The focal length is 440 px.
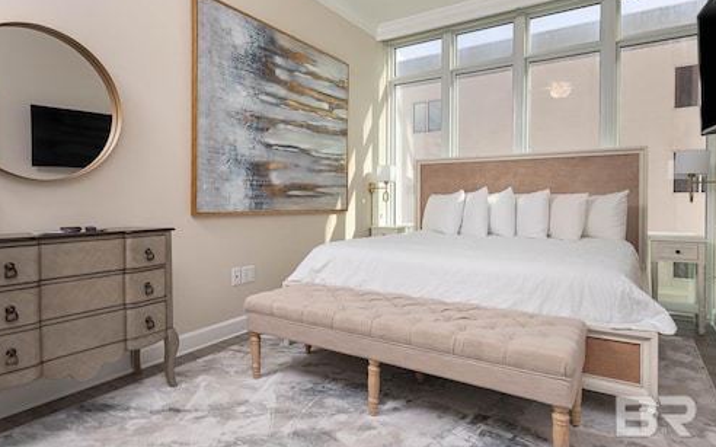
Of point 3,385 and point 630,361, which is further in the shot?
point 630,361

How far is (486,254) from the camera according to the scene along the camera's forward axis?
2512 millimetres

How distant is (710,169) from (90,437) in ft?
15.4

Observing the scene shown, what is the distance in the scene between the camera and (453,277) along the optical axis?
2.35m

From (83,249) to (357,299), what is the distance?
1.34 meters

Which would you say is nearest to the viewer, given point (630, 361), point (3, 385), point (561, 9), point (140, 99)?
point (3, 385)

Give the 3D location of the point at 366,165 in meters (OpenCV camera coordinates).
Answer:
(0.08, -0.66, 4.95)

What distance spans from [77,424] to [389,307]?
1.52 m

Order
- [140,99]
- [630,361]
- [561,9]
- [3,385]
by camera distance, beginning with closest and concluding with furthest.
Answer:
[3,385] → [630,361] → [140,99] → [561,9]

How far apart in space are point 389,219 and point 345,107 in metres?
1.52

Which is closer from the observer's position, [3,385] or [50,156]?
[3,385]

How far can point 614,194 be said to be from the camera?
144 inches

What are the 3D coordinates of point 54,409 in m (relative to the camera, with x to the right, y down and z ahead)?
(-1.47, 0.90, 2.02)

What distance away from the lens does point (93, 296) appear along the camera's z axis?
1939 millimetres

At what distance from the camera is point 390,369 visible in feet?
8.47

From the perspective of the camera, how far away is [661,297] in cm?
397

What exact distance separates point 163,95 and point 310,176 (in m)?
1.56

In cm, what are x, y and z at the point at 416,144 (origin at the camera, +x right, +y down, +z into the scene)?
(69, -93, 523)

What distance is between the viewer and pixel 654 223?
3.99 m

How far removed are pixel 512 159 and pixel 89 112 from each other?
366 cm

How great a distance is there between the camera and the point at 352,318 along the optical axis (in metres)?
2.04

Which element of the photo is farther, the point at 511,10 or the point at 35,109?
the point at 511,10

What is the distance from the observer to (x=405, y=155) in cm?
532
